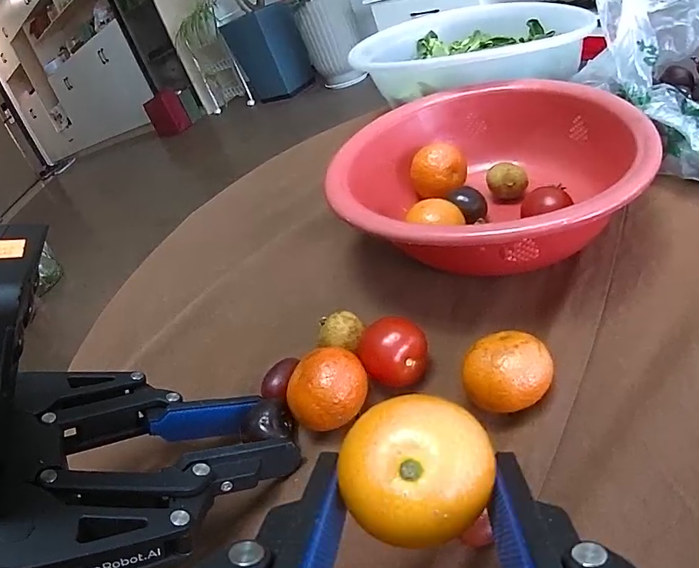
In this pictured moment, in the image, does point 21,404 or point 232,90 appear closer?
point 21,404

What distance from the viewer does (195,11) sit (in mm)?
2369

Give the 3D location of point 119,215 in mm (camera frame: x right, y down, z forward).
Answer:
(-1157, -370, 2166)

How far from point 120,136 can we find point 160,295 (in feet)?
13.41

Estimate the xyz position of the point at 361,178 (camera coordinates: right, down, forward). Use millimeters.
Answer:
(6, -66, 292)

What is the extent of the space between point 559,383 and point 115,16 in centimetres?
367.9

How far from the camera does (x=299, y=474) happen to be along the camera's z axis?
0.20 meters

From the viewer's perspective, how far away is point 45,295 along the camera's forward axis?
1859 millimetres

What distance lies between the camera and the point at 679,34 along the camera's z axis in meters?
0.26

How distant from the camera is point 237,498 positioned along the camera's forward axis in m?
0.20

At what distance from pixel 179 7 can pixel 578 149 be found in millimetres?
3089

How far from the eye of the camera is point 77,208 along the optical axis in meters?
2.69

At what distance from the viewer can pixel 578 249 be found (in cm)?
22.6

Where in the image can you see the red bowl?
(331, 186)

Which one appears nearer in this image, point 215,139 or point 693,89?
point 693,89

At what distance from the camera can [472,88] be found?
1.060 ft

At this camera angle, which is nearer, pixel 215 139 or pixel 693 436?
pixel 693 436

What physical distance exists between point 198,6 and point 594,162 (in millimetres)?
2852
